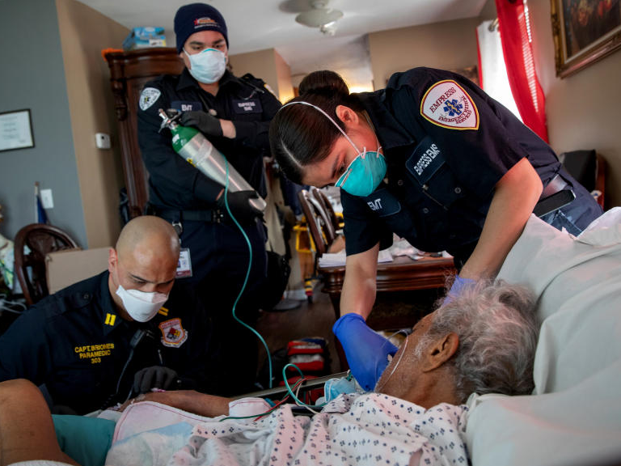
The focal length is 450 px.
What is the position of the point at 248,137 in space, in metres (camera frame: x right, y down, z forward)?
(-0.28, -0.44, 2.05)

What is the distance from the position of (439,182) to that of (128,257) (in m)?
1.01

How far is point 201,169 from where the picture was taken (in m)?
1.96

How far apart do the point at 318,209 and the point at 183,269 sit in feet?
3.23

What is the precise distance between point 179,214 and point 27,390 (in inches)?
50.1

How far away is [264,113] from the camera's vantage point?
2.29m

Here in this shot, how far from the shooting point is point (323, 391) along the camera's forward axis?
1401mm

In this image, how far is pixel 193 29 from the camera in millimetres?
2002

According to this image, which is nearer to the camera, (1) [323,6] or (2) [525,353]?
(2) [525,353]

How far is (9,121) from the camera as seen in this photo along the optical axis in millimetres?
3158

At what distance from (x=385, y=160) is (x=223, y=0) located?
3266mm

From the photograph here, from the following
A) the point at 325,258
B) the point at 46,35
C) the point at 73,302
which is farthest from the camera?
the point at 46,35

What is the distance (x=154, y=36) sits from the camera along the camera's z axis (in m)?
3.46

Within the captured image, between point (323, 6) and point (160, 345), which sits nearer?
point (160, 345)

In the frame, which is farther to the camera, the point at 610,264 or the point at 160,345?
the point at 160,345

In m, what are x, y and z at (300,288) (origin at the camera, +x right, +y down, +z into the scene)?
(-0.11, 0.60, 4.89)

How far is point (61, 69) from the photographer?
3.12 metres

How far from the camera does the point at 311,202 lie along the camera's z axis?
8.64ft

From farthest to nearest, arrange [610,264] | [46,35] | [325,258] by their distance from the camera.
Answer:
[46,35]
[325,258]
[610,264]

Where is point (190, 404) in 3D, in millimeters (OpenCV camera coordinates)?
(-327, 467, 1232)

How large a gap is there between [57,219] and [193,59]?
1873 mm

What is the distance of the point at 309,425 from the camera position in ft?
2.83

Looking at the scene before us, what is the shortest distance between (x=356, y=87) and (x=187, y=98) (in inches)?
257
